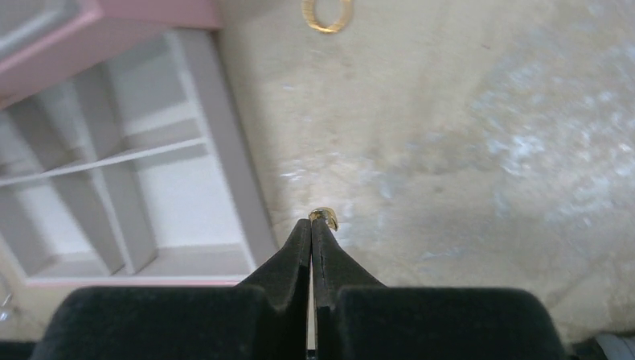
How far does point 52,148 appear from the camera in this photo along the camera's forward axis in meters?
0.23

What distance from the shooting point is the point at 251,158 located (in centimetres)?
20.6

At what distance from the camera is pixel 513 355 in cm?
3.0

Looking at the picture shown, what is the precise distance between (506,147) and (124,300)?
6.71 inches

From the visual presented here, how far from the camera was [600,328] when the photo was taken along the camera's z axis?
0.18m

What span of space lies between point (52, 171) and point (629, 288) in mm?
329

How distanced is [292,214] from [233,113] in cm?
6.8

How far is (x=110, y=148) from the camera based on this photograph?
209mm

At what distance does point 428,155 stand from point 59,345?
16.7 centimetres

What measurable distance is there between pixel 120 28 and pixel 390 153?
0.13m

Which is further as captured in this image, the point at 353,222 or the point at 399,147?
the point at 353,222

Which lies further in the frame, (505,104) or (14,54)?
(505,104)

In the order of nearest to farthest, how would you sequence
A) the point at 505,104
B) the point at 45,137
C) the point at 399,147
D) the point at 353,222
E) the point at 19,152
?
the point at 505,104, the point at 399,147, the point at 353,222, the point at 45,137, the point at 19,152

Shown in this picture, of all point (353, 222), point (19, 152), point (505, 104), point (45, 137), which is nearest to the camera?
point (505, 104)

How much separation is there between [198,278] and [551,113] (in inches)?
8.11

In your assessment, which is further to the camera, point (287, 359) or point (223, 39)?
point (223, 39)

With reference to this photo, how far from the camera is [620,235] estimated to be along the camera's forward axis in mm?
160

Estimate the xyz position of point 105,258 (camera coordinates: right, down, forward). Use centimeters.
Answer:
(-14.8, 5.5, 23.9)

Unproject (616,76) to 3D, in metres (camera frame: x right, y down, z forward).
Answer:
(0.121, -0.042, 0.142)

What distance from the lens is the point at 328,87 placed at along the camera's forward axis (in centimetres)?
17.9

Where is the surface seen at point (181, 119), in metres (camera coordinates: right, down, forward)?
(-0.079, -0.035, 0.202)

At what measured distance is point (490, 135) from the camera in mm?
163

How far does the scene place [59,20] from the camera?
0.370 ft
